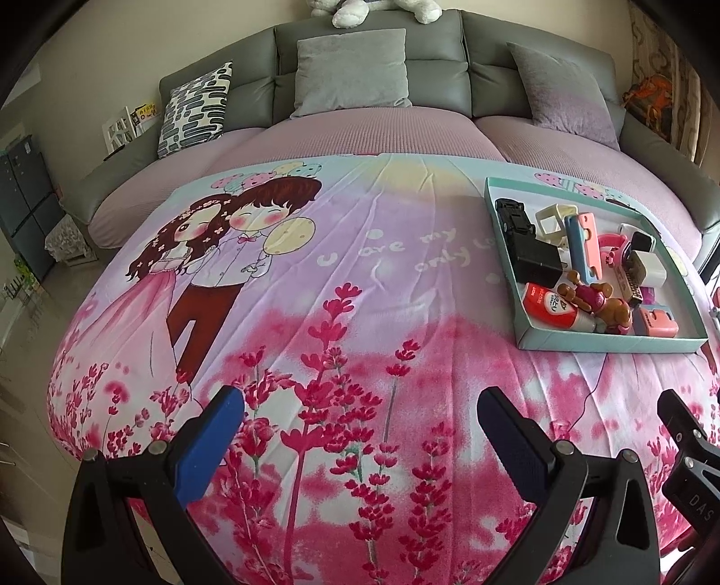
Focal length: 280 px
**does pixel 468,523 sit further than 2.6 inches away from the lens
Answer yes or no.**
yes

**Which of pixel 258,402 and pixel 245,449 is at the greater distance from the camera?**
pixel 258,402

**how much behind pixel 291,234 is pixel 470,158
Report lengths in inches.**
about 4.0 inches

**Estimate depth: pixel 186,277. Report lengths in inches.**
about 11.3 inches

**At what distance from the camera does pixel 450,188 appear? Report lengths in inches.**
about 13.4 inches

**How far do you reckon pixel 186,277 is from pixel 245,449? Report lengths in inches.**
about 8.9 inches

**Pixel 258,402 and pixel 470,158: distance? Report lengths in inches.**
about 19.5 inches

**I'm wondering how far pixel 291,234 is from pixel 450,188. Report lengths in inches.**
about 8.7 inches

